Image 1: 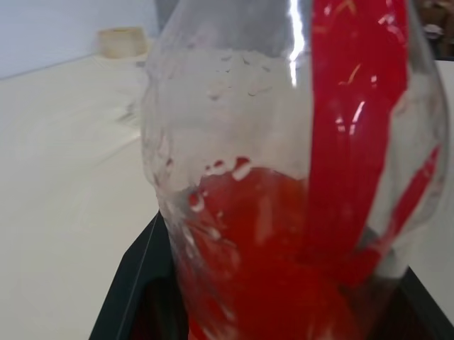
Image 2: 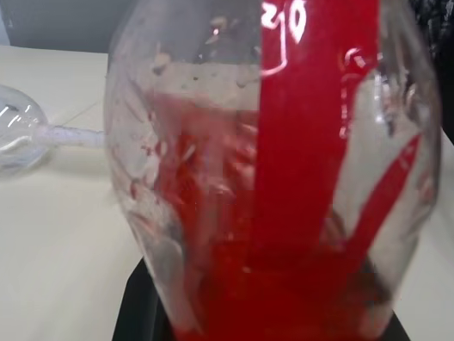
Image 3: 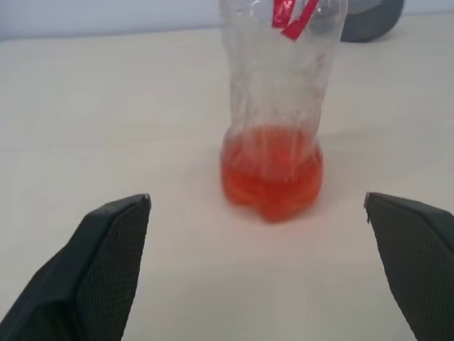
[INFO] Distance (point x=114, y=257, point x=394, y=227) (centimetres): 7
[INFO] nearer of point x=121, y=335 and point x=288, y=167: point x=121, y=335
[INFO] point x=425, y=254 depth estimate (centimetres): 7
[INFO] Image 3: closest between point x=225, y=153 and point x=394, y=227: point x=394, y=227
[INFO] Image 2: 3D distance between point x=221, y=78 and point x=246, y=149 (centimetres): 4
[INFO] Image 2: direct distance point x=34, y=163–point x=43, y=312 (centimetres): 16
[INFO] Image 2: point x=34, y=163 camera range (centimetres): 29
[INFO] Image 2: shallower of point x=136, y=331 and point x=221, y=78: point x=136, y=331
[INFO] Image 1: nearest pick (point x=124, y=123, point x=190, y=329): point x=190, y=329
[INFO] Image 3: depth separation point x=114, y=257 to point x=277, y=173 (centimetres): 11
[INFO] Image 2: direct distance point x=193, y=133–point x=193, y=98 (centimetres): 2
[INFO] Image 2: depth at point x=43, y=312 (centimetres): 18
